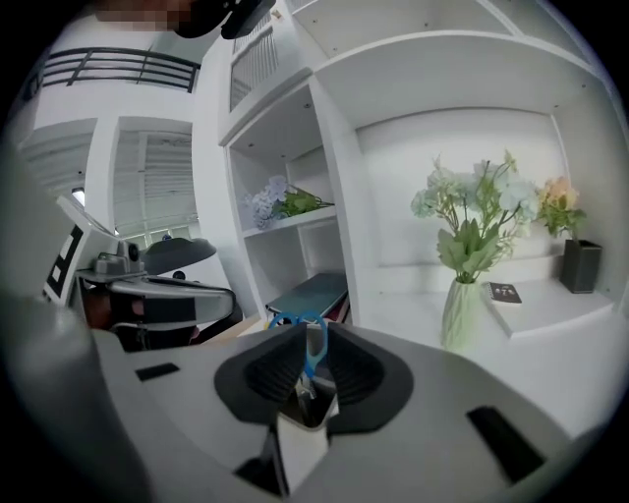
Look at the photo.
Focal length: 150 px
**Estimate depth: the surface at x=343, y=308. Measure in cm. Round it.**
I'd say 31 centimetres.

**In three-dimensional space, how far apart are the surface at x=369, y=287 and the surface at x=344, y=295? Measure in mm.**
I get 65 millimetres.

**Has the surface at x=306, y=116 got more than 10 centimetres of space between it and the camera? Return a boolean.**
true

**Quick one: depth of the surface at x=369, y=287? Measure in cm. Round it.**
I'd say 30 centimetres.

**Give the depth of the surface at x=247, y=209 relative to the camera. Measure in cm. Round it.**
Roughly 36 centimetres from the viewpoint.

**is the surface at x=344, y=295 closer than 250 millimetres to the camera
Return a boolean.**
false

